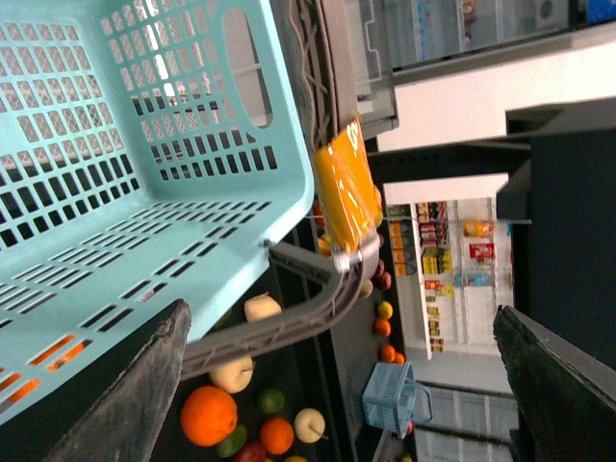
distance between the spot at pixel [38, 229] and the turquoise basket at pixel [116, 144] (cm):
11.7
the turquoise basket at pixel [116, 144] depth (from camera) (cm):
39.9
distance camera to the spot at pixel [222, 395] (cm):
69.3
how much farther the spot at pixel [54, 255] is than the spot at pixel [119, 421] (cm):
25.8
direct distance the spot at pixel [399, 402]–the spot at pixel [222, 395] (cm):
112.2
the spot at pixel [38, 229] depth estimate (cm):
33.2
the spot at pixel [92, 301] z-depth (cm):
24.1
